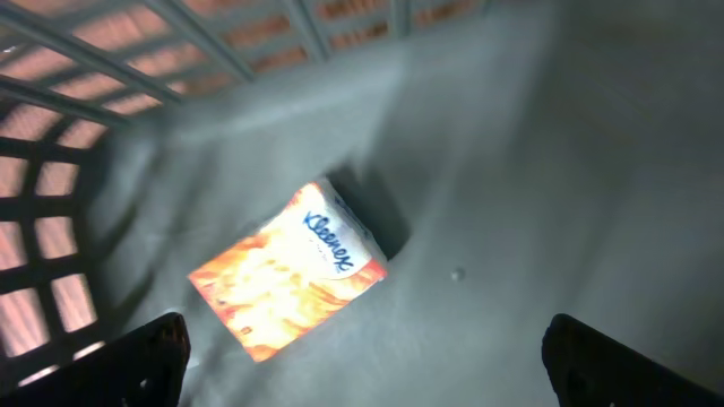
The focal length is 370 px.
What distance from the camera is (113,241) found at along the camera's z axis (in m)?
0.20

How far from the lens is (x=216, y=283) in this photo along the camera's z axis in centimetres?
16.1

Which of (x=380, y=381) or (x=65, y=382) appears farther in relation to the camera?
(x=380, y=381)

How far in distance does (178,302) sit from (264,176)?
0.08 m

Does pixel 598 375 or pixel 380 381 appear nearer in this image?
pixel 598 375

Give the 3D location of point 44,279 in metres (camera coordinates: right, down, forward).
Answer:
(-0.148, 0.035, 0.168)

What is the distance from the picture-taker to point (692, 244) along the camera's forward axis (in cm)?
17.2

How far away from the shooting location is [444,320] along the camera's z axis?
18.4 centimetres

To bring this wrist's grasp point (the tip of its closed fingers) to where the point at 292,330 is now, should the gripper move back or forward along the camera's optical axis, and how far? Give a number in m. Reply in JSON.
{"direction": "forward", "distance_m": 0.066}

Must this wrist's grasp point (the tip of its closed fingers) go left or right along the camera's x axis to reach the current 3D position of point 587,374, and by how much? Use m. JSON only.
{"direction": "right", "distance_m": 0.048}

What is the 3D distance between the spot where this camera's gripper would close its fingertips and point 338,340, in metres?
0.10

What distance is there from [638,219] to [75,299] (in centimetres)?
28.2

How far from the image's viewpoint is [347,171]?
186mm

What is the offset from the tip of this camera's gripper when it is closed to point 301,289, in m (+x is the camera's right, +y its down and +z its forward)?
(-0.026, 0.003, 0.062)

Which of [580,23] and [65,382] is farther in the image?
[580,23]

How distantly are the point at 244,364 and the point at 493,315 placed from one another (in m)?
0.13

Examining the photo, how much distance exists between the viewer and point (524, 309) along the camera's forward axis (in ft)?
0.59

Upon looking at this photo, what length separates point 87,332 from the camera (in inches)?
7.14

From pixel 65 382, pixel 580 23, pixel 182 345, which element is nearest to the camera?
pixel 65 382

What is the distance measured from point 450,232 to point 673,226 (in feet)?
0.34

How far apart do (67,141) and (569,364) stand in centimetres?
22.5

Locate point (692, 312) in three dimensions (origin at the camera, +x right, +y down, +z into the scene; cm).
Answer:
(15.6, 5.1, 17.2)

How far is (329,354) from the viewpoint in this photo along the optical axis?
18.9cm

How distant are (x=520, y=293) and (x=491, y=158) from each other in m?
0.07

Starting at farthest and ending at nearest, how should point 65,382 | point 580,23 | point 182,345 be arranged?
point 580,23, point 182,345, point 65,382

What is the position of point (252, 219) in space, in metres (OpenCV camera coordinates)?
(-0.058, 0.008, 0.190)

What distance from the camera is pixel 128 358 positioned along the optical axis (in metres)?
0.07
